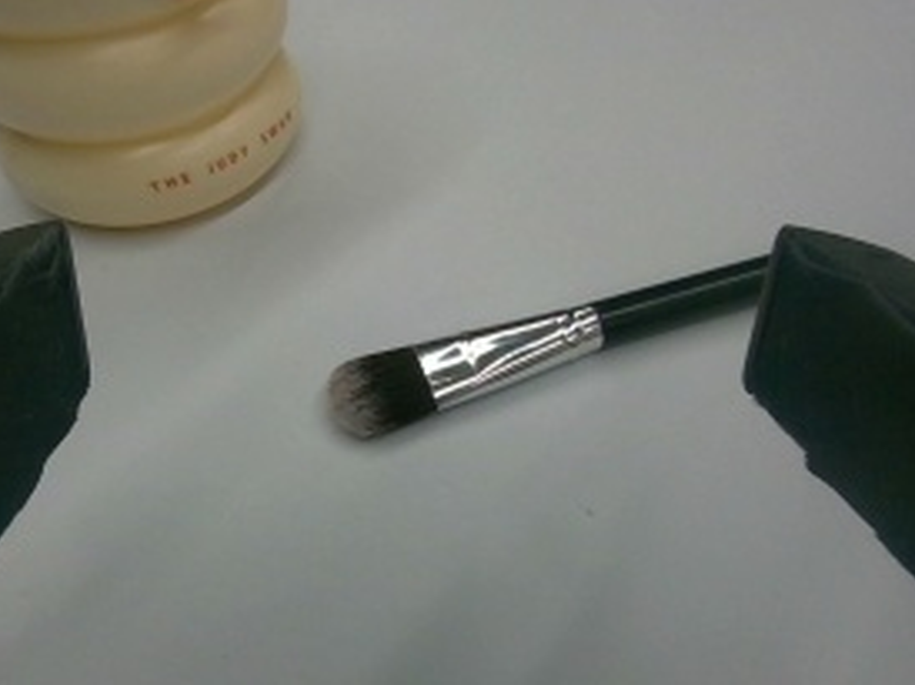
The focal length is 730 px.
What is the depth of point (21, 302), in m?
0.078
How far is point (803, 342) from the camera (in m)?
0.082
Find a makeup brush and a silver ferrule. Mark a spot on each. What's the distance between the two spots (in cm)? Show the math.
Makeup brush: pixel (389, 389), depth: about 17.1 cm
Silver ferrule: pixel (482, 359), depth: about 17.7 cm
Difference in the image plane: about 2.4 cm
Depth difference = 17.7 - 17.1 = 0.6 cm
Straight-line distance = sqrt(difference in the image plane^2 + depth difference^2) = sqrt(2.4^2 + 0.6^2) = 2.5 cm
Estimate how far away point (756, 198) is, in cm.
22.4
